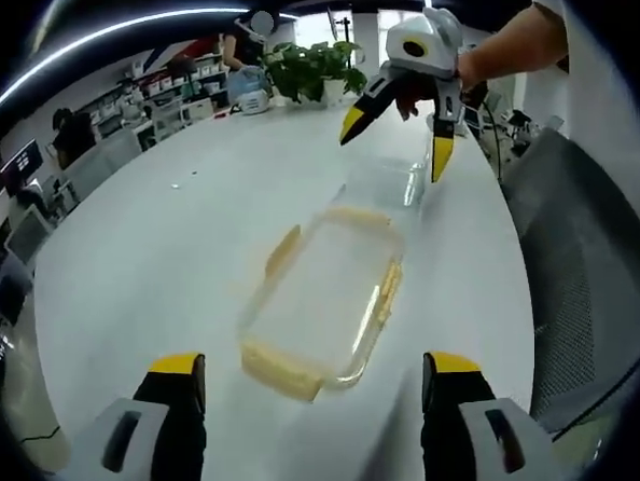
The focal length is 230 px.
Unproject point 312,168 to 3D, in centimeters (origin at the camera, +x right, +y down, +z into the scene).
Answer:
(-1.2, -12.1, 37.2)

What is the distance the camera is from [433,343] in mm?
157

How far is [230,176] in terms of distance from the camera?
382mm

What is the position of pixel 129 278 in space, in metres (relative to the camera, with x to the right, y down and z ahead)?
(-0.255, 0.048, 0.224)

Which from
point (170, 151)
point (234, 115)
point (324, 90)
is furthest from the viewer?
point (234, 115)

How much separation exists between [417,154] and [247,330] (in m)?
0.427

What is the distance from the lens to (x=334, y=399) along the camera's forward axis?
13.4 centimetres

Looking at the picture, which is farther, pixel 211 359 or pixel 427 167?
pixel 427 167

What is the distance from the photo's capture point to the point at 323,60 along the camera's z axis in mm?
591

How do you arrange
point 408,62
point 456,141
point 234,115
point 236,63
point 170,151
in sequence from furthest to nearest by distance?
1. point 236,63
2. point 234,115
3. point 170,151
4. point 456,141
5. point 408,62

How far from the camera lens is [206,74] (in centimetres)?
318.6

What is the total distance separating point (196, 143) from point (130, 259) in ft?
1.604

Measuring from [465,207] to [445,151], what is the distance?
0.415ft

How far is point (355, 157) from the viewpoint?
39.8cm

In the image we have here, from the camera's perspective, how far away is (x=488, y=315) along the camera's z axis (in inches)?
6.50

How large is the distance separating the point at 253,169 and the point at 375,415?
0.401m

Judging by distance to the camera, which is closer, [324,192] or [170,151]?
[324,192]

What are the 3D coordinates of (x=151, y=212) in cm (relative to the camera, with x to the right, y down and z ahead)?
(-30.5, -5.3, 33.0)

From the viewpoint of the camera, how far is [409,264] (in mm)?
217

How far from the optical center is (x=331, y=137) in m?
0.486

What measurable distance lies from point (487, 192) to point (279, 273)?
36.3 cm

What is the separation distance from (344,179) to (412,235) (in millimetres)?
145

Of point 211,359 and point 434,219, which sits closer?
point 211,359
